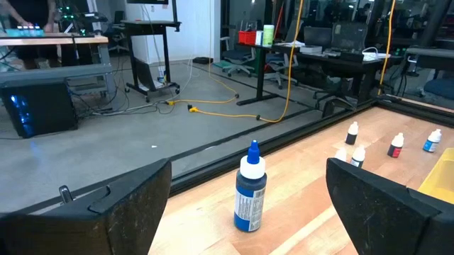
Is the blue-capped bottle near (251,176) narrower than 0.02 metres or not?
No.
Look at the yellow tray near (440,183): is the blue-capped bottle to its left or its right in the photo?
Left.
